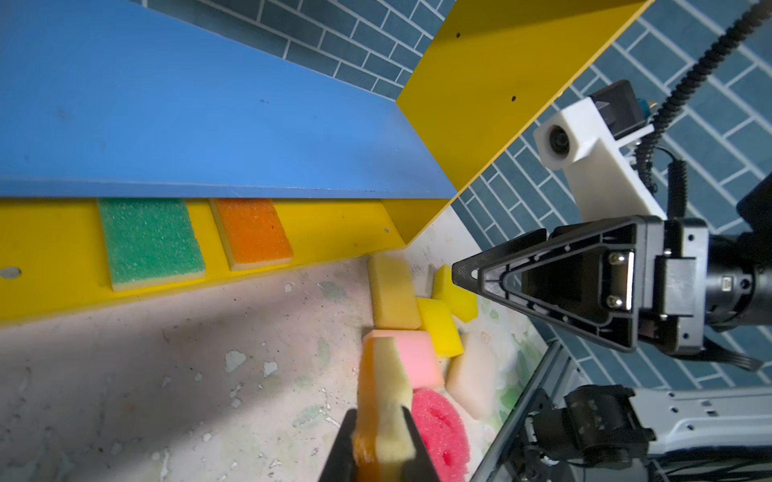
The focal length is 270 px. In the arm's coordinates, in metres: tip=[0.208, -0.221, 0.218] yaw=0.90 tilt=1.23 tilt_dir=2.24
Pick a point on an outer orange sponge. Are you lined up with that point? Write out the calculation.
Outer orange sponge: at (255, 243)
Spot straight below the gripper: (373, 420)
Error right in the picture ≈ -0.047 m
Error up in the picture ≈ 0.198 m
Picture right, in the arm's axes = (cos(yaw), sin(yaw)) = (cos(0.90), sin(0.90)) = (0.622, 0.783)
Picture up, in the arm's axes = (-sin(yaw), cos(yaw)) = (-0.783, 0.622)
Move = error right × picture right + error up × picture up = -0.047 × (0.622, 0.783) + 0.198 × (-0.783, 0.622) = (-0.184, 0.086) m
Target = tip + move = (0.208, -0.221) + (-0.184, 0.086) = (0.024, -0.135) m
Distance to move = √((-0.184)² + 0.086²) = 0.203 m
Lined up (within 0.02 m)? 0.203 ≥ 0.02, so no
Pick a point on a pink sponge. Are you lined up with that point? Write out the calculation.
Pink sponge: at (435, 415)
Spot straight below the gripper: (373, 420)
Error right in the picture ≈ 0.207 m
Error up in the picture ≈ 0.059 m
Picture right, in the arm's axes = (cos(yaw), sin(yaw)) = (cos(0.90), sin(0.90)) = (0.622, 0.783)
Picture up, in the arm's axes = (-sin(yaw), cos(yaw)) = (-0.783, 0.622)
Move = error right × picture right + error up × picture up = 0.207 × (0.622, 0.783) + 0.059 × (-0.783, 0.622) = (0.083, 0.199) m
Target = tip + move = (0.208, -0.221) + (0.083, 0.199) = (0.291, -0.022) m
Distance to move = √(0.083² + 0.199²) = 0.216 m
Lined up (within 0.02 m)? 0.216 ≥ 0.02, so no
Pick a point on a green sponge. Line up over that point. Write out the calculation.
Green sponge: at (154, 252)
Spot straight below the gripper: (373, 420)
Error right in the picture ≈ -0.125 m
Error up in the picture ≈ 0.150 m
Picture right, in the arm's axes = (cos(yaw), sin(yaw)) = (cos(0.90), sin(0.90)) = (0.622, 0.783)
Picture up, in the arm's axes = (-sin(yaw), cos(yaw)) = (-0.783, 0.622)
Move = error right × picture right + error up × picture up = -0.125 × (0.622, 0.783) + 0.150 × (-0.783, 0.622) = (-0.195, -0.005) m
Target = tip + move = (0.208, -0.221) + (-0.195, -0.005) = (0.013, -0.226) m
Distance to move = √((-0.195)² + (-0.005)²) = 0.195 m
Lined up to begin with (within 0.02 m)? 0.195 ≥ 0.02, so no
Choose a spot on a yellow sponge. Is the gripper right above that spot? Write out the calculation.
Yellow sponge: at (462, 308)
Spot straight below the gripper: (373, 420)
Error right in the picture ≈ 0.311 m
Error up in the picture ≈ 0.235 m
Picture right, in the arm's axes = (cos(yaw), sin(yaw)) = (cos(0.90), sin(0.90)) = (0.622, 0.783)
Picture up, in the arm's axes = (-sin(yaw), cos(yaw)) = (-0.783, 0.622)
Move = error right × picture right + error up × picture up = 0.311 × (0.622, 0.783) + 0.235 × (-0.783, 0.622) = (0.009, 0.390) m
Target = tip + move = (0.208, -0.221) + (0.009, 0.390) = (0.217, 0.169) m
Distance to move = √(0.009² + 0.390²) = 0.390 m
Lined up (within 0.02 m)? 0.390 ≥ 0.02, so no
